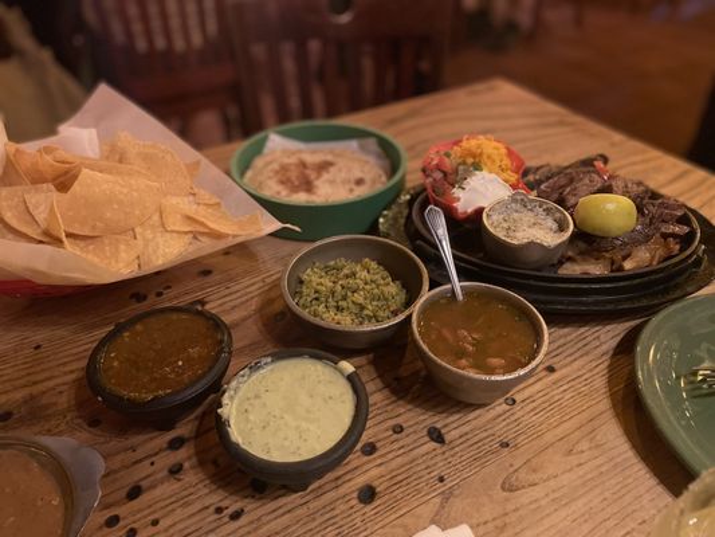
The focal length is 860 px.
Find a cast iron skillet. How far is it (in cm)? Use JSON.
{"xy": [480, 262], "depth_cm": 78.9}
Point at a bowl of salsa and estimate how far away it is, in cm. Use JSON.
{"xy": [160, 363], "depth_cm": 69.1}
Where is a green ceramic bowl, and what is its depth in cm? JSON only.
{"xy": [323, 211], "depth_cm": 86.7}
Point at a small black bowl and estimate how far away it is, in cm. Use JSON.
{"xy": [307, 466], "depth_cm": 61.6}
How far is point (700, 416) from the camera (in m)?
0.672
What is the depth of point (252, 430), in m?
0.645
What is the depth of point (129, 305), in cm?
82.1
